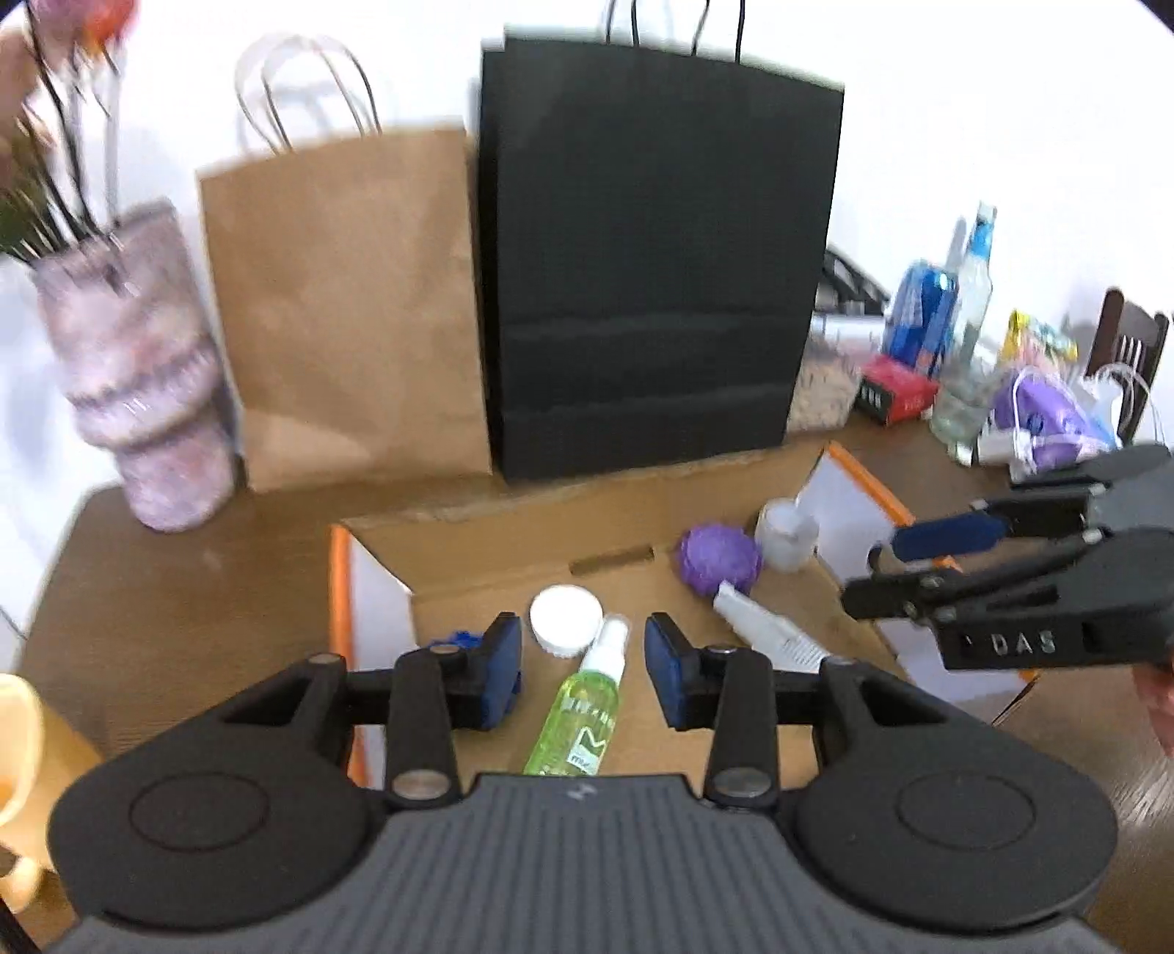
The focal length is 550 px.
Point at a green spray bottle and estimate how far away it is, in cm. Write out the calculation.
Location: (580, 723)
Edge pixels: (559, 689), (617, 714)
Apparent span = √((617 − 559)² + (714 − 689)²) = 63 px
Physical span ≈ 3.0 cm
Distance = focal length × physical span ÷ apparent span = 550 × 3.0 ÷ 63 = 26.2 cm
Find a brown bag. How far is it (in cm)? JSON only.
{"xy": [340, 249], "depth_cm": 32.4}
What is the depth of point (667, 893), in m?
0.042
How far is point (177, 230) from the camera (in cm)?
27.2
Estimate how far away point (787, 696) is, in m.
0.095
